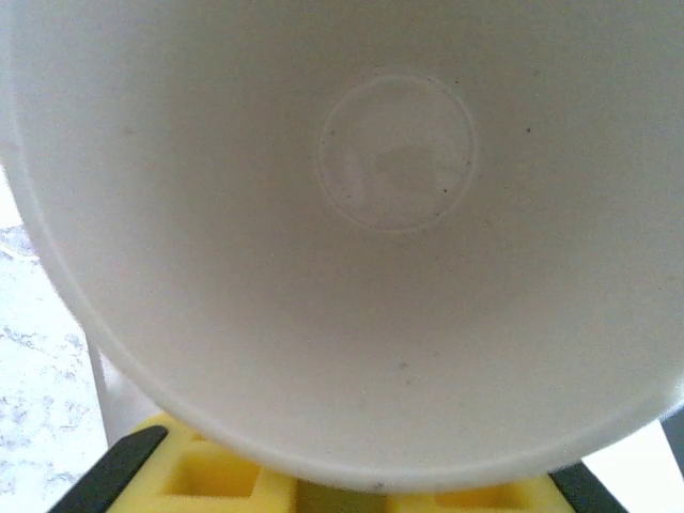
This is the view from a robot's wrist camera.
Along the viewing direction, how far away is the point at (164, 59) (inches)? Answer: About 3 inches
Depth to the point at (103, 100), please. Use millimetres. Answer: About 66 millimetres
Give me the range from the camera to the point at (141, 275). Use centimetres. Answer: About 6 centimetres
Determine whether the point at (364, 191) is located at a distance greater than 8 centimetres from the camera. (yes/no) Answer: Yes
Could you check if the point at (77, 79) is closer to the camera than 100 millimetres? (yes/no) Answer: Yes
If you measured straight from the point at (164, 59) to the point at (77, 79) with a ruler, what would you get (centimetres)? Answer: About 2 centimetres
